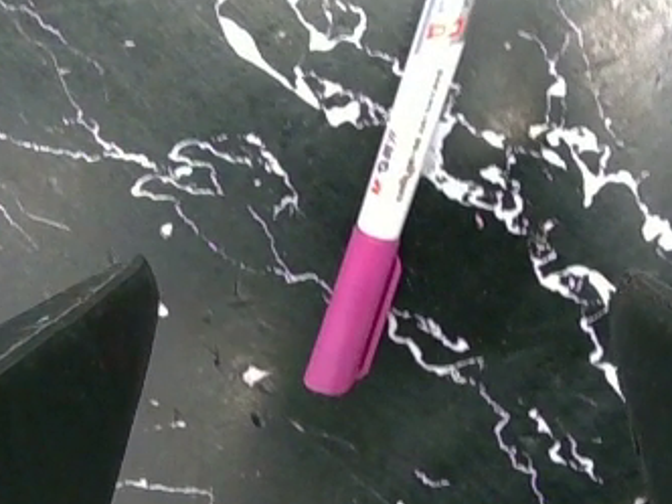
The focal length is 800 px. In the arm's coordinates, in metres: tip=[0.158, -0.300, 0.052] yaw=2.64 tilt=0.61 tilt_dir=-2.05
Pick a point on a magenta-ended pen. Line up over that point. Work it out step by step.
Magenta-ended pen: at (359, 304)
Where the gripper would land: (383, 234)
Gap right in the picture: about -0.006 m
Gap up in the picture: about -0.017 m
Picture right, in the arm's axes = (cos(yaw), sin(yaw)) = (cos(2.64), sin(2.64)) = (-0.877, 0.481)
Picture up, in the arm's axes = (-sin(yaw), cos(yaw)) = (-0.481, -0.877)
Move = gap right * picture right + gap up * picture up = -0.006 * (-0.877, 0.481) + (-0.017) * (-0.481, -0.877) = (0.013, 0.012) m
Goal = tip + move = (0.158, -0.300) + (0.013, 0.012) = (0.171, -0.288) m
Length of the move = sqrt(0.013^2 + 0.012^2) = 0.018 m
Lined up to begin with (within 0.02 m)? 0.018 < 0.02, so yes
